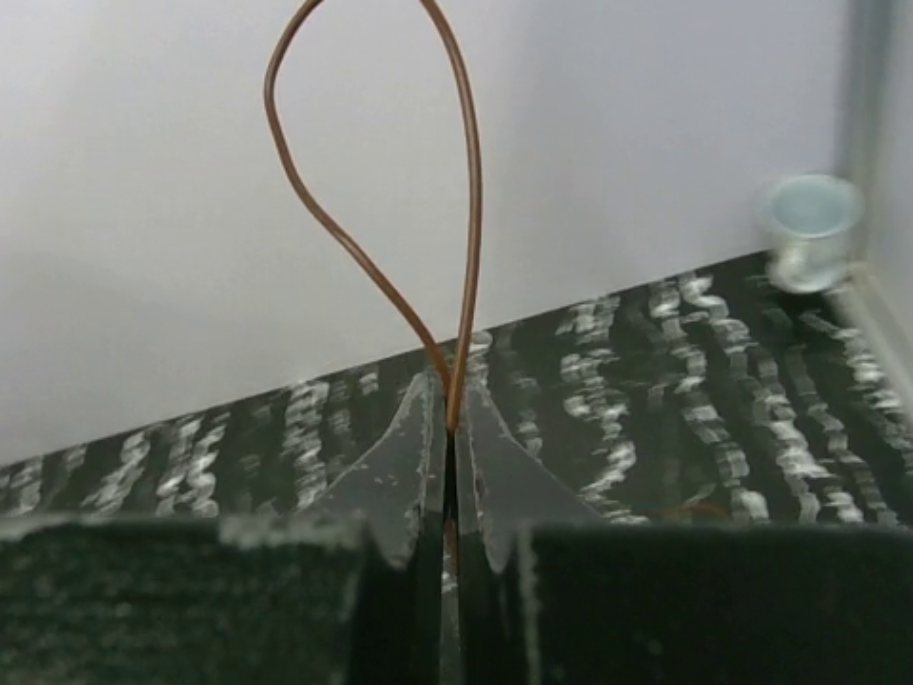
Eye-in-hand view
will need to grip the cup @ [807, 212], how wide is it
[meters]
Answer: 0.074 meters
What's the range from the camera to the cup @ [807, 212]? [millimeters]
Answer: 739 millimeters
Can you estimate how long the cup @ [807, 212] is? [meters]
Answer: 0.121 meters
